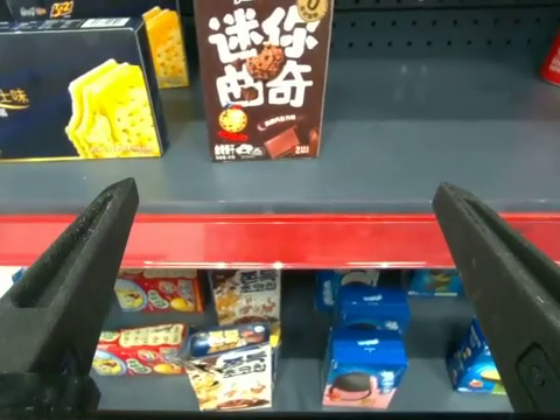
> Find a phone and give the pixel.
Not in this picture.
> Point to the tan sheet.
Not in this picture.
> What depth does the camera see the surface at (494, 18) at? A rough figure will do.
19 in.
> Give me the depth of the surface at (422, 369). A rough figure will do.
24 in.
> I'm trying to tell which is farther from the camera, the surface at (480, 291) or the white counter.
No white counter in this image.
